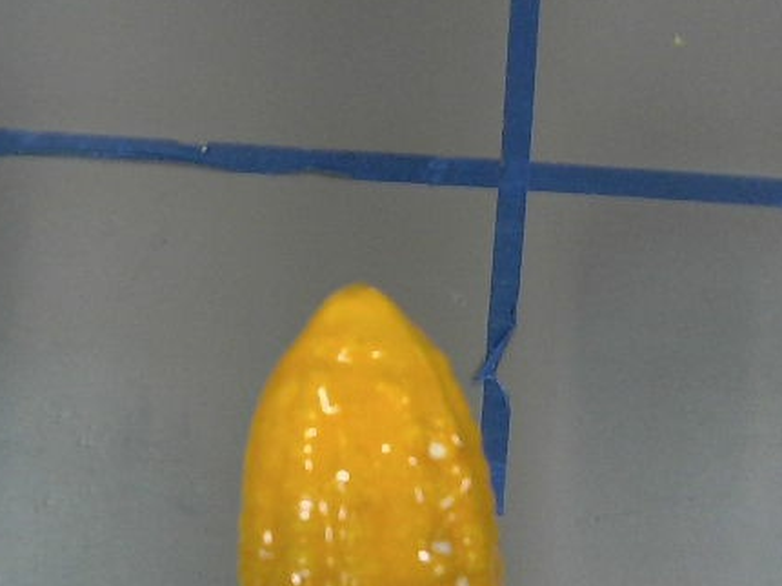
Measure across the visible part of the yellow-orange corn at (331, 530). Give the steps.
Actual size ≈ 3.9 cm
Opposite edges: (240, 530), (495, 530)
Size in the image = 495 - 240 = 255 px
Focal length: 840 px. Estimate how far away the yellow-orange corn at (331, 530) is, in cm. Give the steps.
Distance = focal length × actual size / size in the image = 840 × 3.9 / 255 = 12.8 cm
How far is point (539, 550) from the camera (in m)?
0.348
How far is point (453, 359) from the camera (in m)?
0.337
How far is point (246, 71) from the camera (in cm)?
33.4
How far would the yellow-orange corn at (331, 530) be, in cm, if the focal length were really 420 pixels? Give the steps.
Distance = focal length × actual size / size in the image = 420 × 3.9 / 255 = 6.4 cm
